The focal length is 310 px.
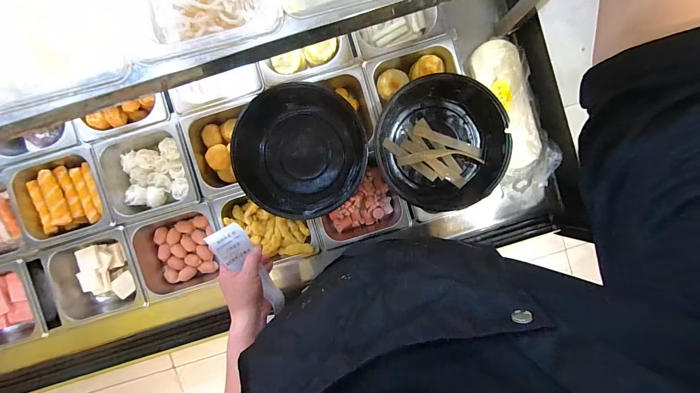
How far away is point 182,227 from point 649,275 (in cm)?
69.6

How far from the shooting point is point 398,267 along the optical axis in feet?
1.02

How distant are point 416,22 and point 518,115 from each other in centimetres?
26.9

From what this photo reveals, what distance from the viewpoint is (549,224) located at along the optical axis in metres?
0.58

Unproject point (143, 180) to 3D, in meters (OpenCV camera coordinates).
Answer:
(-0.409, -0.032, 0.624)

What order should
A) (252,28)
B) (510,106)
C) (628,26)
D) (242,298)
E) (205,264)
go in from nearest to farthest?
1. (628,26)
2. (252,28)
3. (242,298)
4. (510,106)
5. (205,264)

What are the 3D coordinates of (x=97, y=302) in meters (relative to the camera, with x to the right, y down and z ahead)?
(-0.528, 0.222, 0.659)

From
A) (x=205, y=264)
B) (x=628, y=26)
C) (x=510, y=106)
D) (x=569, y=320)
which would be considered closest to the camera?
(x=569, y=320)

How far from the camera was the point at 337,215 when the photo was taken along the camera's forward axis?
642 mm

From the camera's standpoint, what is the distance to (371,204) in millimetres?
631

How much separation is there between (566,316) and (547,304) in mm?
15

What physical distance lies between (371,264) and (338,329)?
0.325 feet

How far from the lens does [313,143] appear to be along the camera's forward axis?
593 millimetres

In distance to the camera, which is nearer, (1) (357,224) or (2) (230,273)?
(2) (230,273)

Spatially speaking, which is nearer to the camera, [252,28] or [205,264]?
[252,28]

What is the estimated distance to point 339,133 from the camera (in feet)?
1.94

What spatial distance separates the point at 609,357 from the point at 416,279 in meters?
0.14

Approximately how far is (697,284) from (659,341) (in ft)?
0.13

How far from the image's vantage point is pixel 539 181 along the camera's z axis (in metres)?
0.58

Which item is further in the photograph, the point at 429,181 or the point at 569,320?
the point at 429,181

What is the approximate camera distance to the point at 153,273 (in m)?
0.63

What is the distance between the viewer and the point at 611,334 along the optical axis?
0.610 ft

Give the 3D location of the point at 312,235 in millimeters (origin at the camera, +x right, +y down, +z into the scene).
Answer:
(-71, 73, 594)
